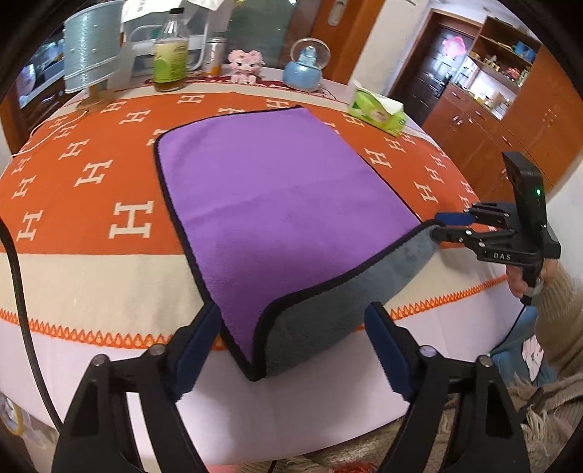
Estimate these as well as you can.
Estimate the camera's range to pixel (142, 316). Measure in mm. 138
Q: distance between pixel (180, 126) and pixel (211, 73), in mm? 301
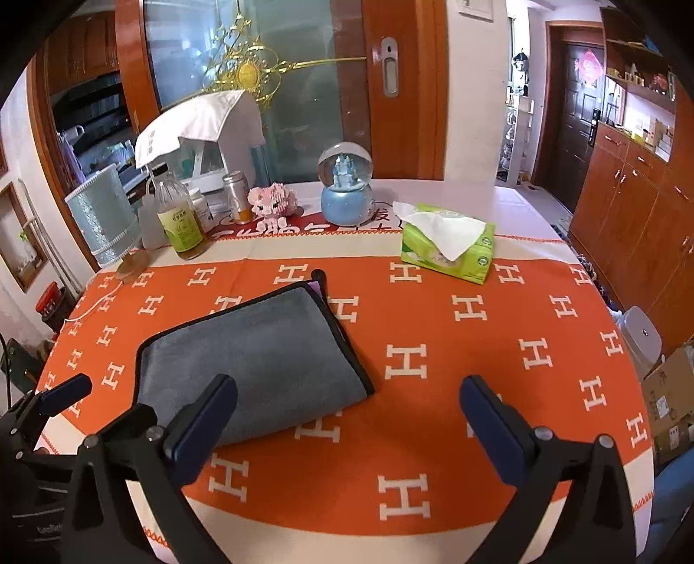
Estimate the camera's range to pixel (282, 123). Measure in mm. 583
Q: distance between pixel (282, 123) and pixel (146, 418), in mm? 723
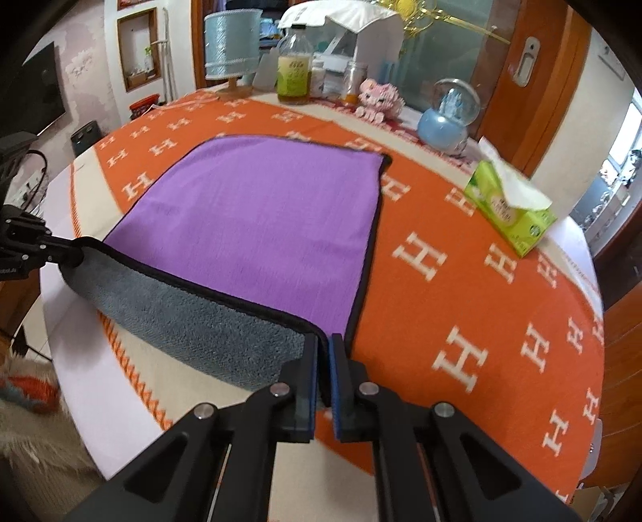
Estimate the camera's range to pixel (399, 439). Measure in mm. 52
Q: distance between pixel (475, 210) and pixel (399, 439), in mm? 340
